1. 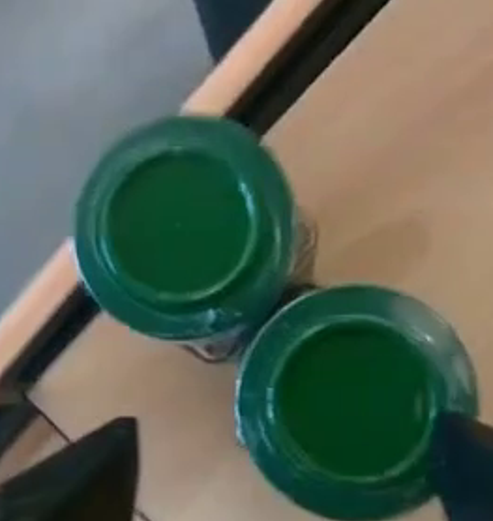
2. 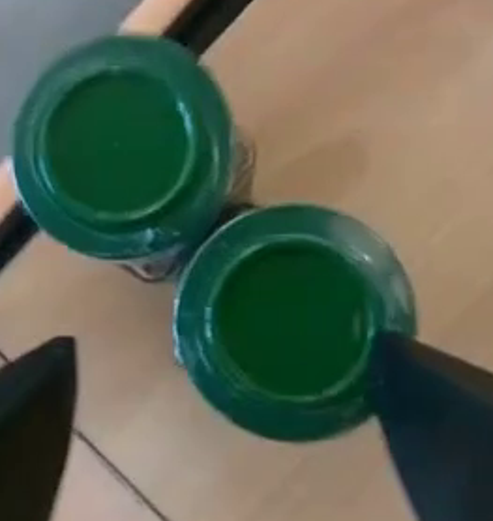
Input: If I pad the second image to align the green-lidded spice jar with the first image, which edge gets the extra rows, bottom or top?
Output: Top.
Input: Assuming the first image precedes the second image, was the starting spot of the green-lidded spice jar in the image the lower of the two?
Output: Yes.
